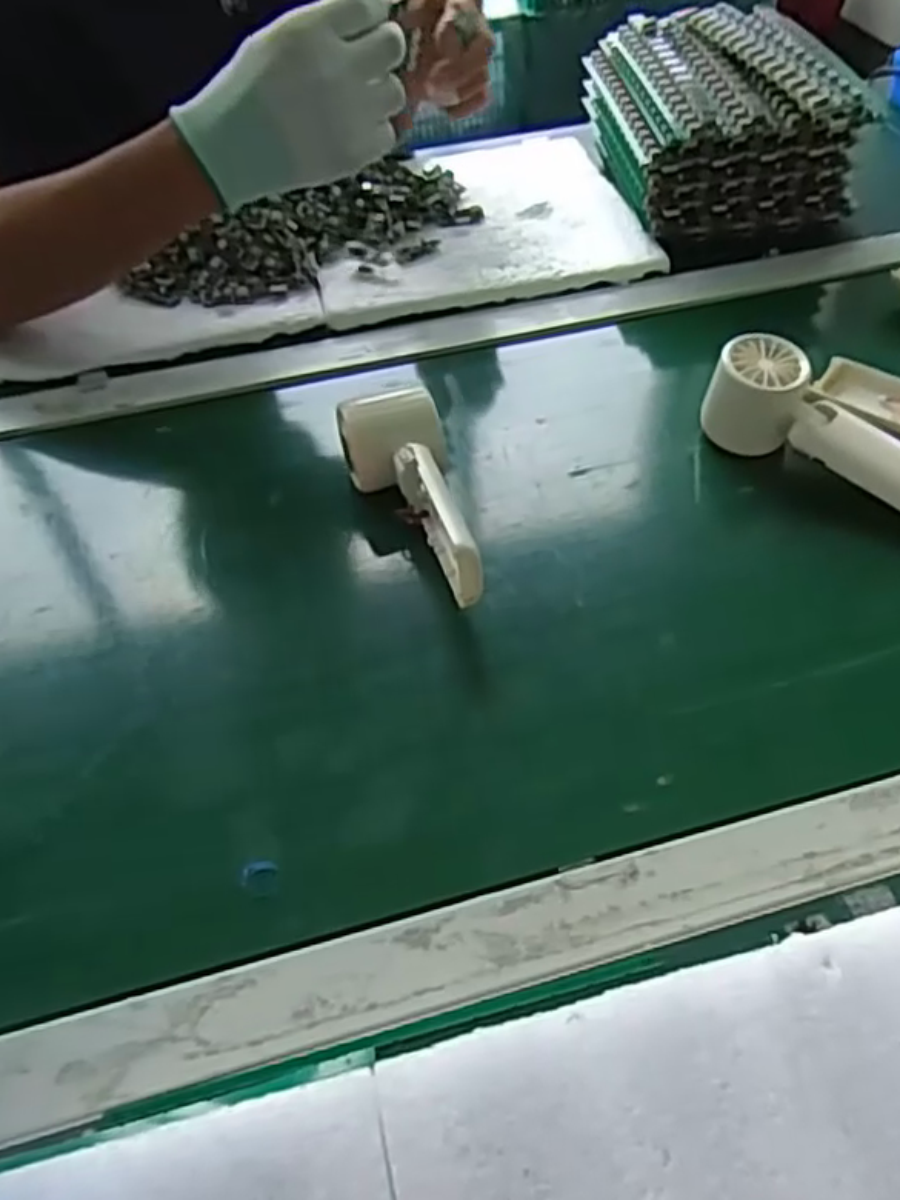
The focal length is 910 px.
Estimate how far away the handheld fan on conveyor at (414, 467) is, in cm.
51.3
